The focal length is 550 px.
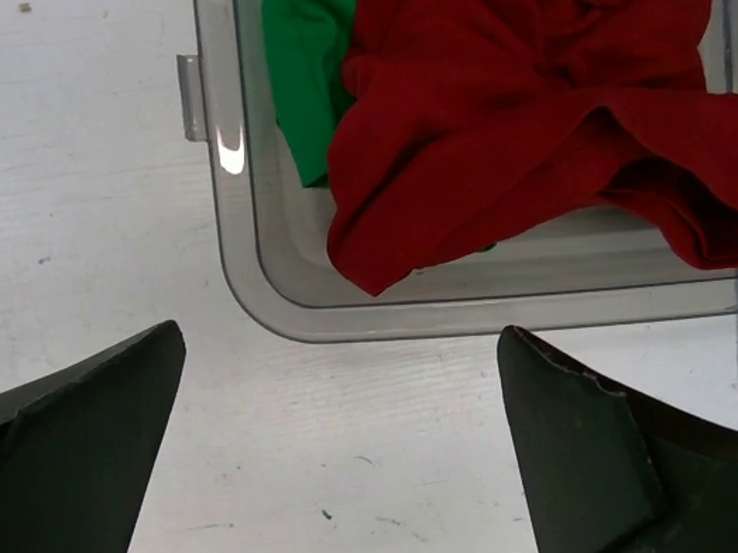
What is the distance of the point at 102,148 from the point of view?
12.37 inches

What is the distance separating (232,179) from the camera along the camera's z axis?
0.32 m

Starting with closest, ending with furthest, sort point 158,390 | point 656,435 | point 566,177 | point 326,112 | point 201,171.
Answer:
point 656,435 < point 158,390 < point 566,177 < point 326,112 < point 201,171

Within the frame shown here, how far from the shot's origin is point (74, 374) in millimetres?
104

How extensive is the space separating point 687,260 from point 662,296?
0.08 m

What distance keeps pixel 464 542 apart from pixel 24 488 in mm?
337

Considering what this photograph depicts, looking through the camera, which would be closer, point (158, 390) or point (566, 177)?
point (158, 390)

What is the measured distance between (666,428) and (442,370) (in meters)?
0.26

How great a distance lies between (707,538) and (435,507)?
316mm

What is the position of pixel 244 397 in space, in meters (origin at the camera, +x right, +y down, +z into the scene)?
(-0.077, 0.074, 0.340)

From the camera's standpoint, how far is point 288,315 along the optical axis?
0.33 meters

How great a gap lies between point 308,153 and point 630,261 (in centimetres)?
20.4

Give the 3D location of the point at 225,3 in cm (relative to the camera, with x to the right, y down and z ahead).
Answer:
(-8.0, -15.2, 30.4)

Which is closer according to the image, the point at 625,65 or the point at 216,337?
the point at 625,65

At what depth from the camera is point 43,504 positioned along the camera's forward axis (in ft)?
0.27

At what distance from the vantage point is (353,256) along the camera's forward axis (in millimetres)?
258

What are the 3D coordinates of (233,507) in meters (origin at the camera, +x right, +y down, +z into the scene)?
(-0.087, 0.148, 0.352)

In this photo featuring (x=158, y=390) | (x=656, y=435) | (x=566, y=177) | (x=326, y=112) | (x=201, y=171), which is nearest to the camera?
(x=656, y=435)

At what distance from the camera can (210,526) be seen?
1.159 ft

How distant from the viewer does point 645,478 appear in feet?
0.25

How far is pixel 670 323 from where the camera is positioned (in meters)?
0.34

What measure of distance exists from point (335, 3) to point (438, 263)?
5.40 inches

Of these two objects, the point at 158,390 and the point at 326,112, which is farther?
the point at 326,112
